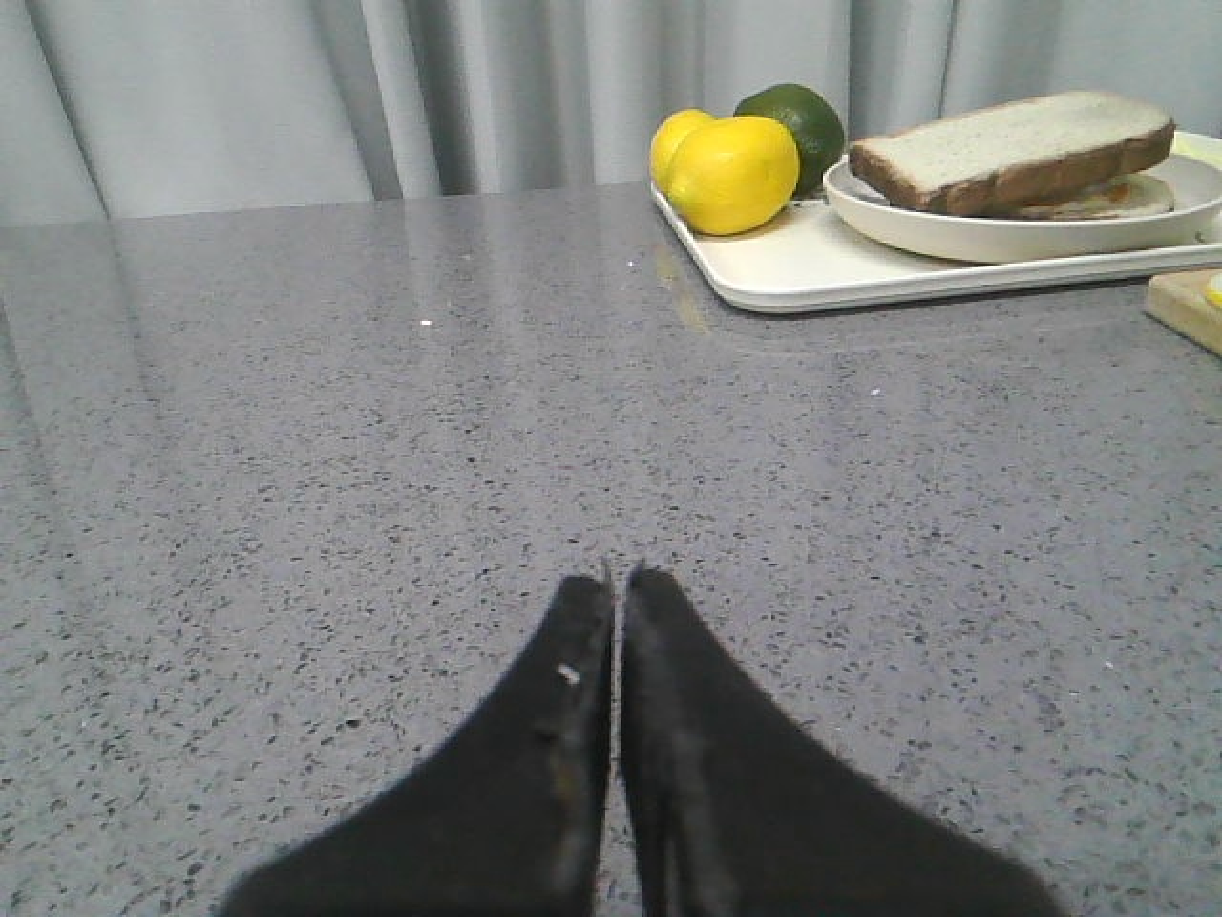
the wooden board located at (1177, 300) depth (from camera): 37.0 cm
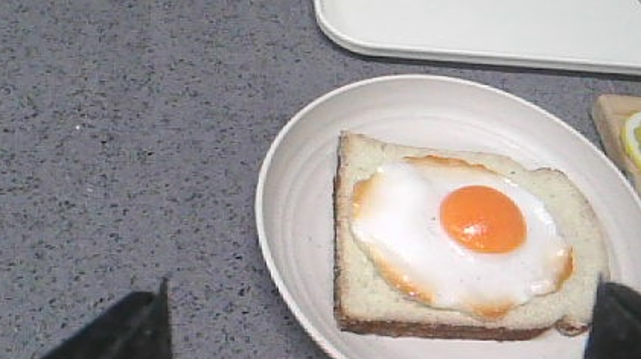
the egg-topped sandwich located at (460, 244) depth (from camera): 34.2 cm
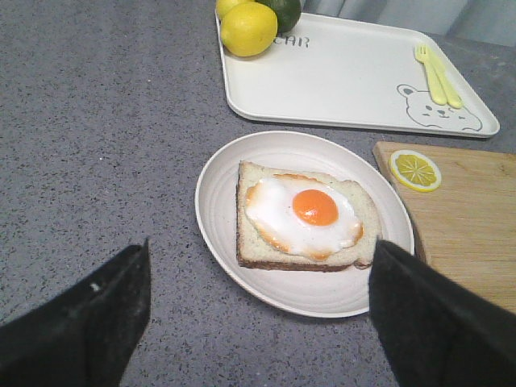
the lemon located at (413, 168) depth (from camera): 43.3 cm
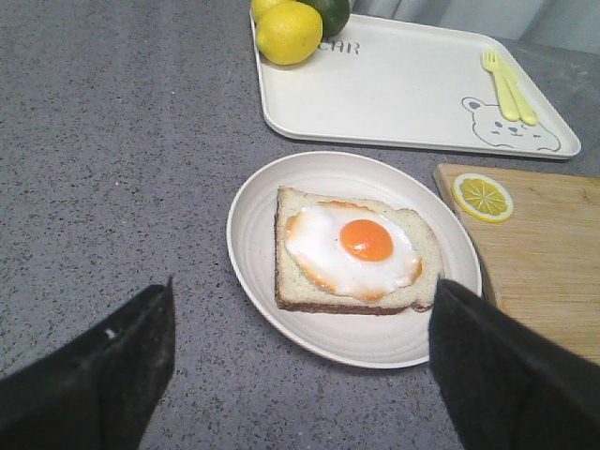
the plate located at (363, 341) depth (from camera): 32.1 cm
